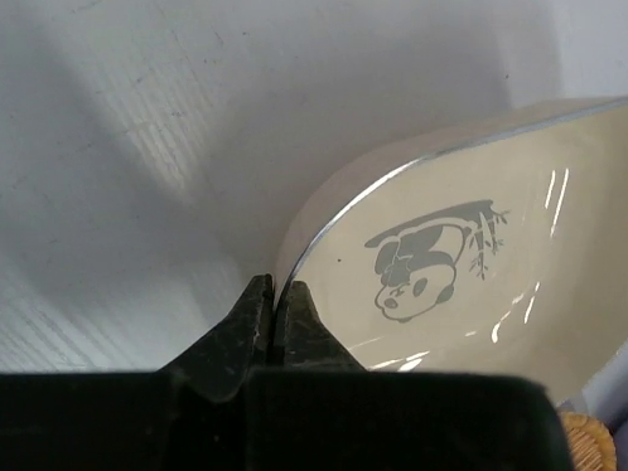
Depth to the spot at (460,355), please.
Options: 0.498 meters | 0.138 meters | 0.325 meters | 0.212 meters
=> 0.212 meters
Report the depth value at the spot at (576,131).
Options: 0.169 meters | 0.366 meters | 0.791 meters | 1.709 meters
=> 0.169 meters
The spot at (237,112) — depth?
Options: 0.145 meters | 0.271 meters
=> 0.145 meters
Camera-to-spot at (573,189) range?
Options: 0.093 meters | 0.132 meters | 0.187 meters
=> 0.187 meters
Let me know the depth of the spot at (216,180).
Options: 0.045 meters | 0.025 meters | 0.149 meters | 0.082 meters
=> 0.149 meters
